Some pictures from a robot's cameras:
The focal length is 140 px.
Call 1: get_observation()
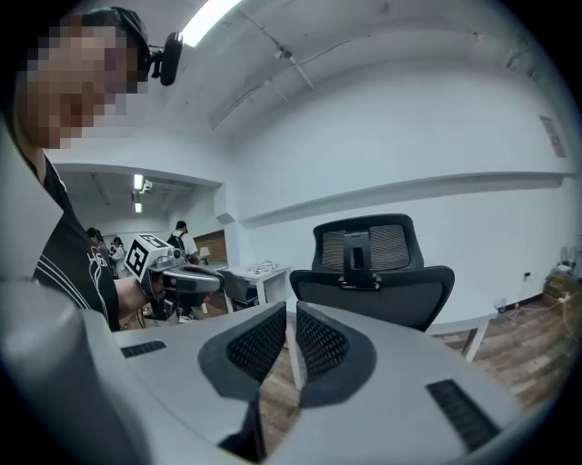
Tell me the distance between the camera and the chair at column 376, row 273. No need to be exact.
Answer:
30 centimeters.
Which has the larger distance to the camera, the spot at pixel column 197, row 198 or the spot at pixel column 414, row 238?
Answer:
The spot at pixel column 197, row 198.
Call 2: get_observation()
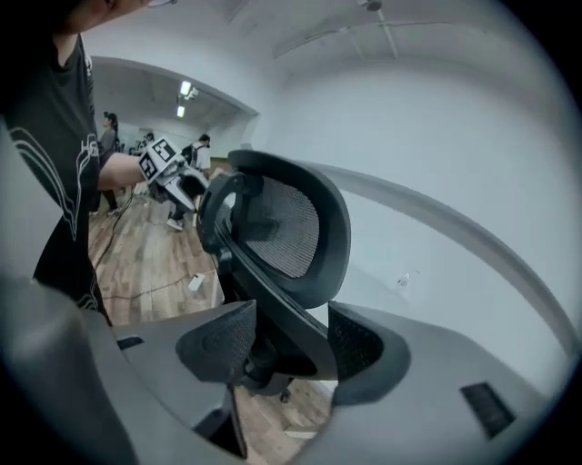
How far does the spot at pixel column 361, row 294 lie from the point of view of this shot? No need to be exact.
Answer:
102 centimeters.
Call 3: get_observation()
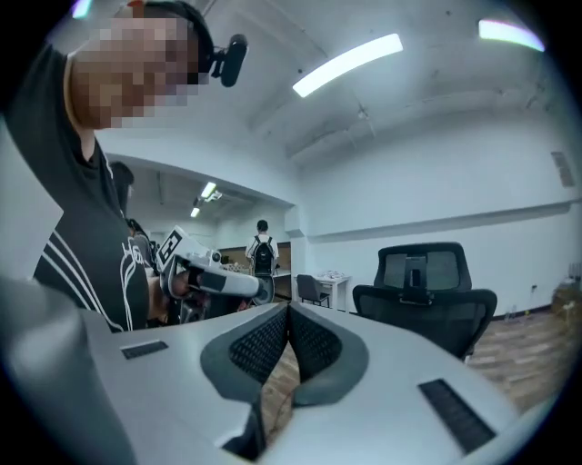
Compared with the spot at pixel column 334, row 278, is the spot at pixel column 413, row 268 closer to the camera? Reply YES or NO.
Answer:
YES.
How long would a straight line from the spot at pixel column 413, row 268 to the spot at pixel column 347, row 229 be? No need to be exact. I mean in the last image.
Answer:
192 centimeters.
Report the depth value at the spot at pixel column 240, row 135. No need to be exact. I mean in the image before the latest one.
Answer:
246 centimeters.
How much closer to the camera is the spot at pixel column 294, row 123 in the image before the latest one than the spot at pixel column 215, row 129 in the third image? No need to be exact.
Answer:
21 centimeters.
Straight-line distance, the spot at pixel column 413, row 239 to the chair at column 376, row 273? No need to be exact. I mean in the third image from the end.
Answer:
14 centimeters.
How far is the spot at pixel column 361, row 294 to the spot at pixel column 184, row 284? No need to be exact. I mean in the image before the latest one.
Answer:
164 centimeters.
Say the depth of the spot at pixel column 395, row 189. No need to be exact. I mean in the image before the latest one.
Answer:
86 centimeters.
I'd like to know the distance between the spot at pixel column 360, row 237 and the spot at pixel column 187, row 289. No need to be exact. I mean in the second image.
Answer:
164 centimeters.
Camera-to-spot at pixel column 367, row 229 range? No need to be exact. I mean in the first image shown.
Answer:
33 centimeters.
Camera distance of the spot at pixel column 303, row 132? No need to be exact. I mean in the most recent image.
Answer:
222 centimeters.
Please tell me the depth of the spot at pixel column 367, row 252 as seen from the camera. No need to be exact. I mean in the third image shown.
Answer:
198 centimeters.
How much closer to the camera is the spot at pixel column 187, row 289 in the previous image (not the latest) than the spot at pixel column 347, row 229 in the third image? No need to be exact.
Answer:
106 centimeters.
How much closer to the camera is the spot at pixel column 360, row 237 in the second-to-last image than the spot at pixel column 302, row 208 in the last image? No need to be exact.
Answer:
169 centimeters.
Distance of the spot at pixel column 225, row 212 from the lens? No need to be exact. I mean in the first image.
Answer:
203 centimeters.
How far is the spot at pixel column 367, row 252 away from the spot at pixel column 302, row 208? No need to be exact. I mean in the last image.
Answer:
148 centimeters.
